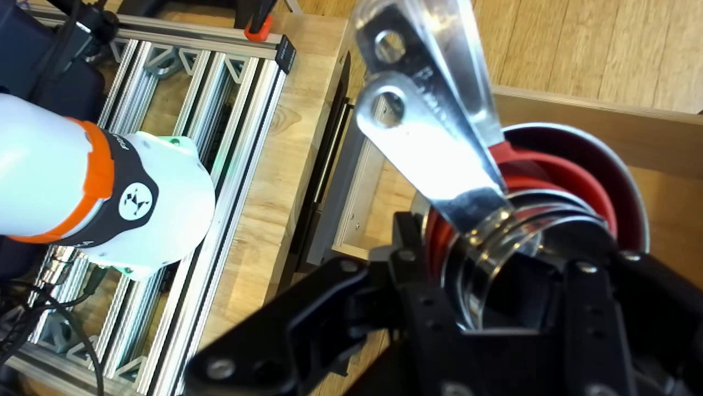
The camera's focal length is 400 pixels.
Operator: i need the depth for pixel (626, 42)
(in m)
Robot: 1.149 m
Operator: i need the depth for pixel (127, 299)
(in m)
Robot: 0.499 m
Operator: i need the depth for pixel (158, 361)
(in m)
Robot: 0.463 m
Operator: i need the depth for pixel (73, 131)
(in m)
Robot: 0.323 m
